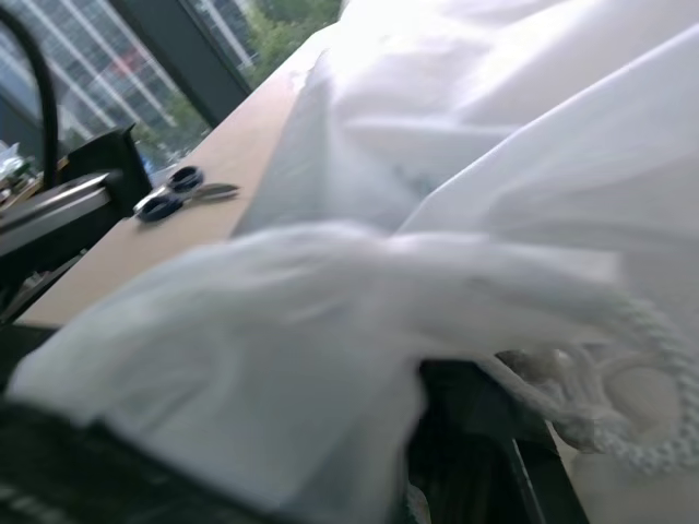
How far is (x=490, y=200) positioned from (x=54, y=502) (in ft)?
0.263

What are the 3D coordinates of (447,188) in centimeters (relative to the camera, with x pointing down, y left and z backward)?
(-1.5, -2.0, -8.6)

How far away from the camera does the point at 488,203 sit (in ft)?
0.263

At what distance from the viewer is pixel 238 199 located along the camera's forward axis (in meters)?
0.411

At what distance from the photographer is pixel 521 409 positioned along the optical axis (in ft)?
0.195

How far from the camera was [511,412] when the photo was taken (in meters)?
0.059

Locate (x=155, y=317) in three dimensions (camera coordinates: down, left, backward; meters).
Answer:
(0.009, 0.031, -0.069)

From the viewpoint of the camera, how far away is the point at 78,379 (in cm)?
6.4

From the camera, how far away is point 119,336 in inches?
2.58

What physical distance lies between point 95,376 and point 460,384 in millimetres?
54

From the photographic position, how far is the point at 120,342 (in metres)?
0.065

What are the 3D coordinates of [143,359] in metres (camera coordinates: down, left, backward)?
(0.015, 0.031, -0.065)

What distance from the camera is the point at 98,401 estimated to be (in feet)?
0.199

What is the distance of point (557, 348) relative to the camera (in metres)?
0.065
